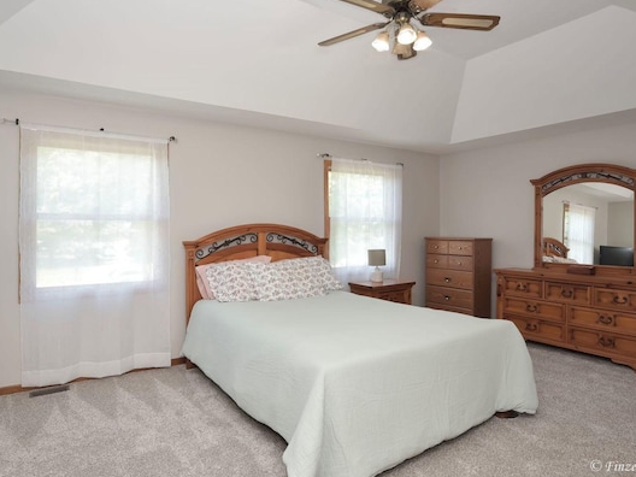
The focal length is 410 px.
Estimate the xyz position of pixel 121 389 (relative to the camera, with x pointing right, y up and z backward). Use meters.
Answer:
(-1.59, -1.22, -3.22)

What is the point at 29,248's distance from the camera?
3.11 m

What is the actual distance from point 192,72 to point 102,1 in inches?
31.0

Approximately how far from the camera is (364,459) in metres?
2.03

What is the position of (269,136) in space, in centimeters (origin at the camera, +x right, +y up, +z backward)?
(-54, 111, -438)

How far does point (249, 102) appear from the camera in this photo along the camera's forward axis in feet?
11.7

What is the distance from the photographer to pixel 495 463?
91.9 inches

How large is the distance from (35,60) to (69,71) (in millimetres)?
207

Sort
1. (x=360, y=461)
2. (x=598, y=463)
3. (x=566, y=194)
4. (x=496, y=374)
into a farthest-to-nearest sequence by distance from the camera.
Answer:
(x=566, y=194)
(x=496, y=374)
(x=598, y=463)
(x=360, y=461)

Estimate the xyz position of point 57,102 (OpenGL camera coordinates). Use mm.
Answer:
(-2165, 1124, -3241)

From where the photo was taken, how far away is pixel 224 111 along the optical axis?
12.0 ft

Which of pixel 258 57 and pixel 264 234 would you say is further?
pixel 264 234

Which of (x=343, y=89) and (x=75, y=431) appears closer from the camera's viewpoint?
(x=75, y=431)

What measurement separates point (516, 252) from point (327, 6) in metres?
3.80

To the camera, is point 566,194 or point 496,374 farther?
point 566,194

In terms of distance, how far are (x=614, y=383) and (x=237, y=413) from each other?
3.13 m

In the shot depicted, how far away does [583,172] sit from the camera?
459 centimetres

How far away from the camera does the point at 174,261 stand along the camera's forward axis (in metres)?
3.83

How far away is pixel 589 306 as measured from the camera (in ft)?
13.8

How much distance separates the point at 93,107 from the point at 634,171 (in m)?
5.13

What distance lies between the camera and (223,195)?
409 cm

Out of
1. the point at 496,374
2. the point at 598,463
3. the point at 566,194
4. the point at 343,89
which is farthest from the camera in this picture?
the point at 566,194

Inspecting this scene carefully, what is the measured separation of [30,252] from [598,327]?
5.15m
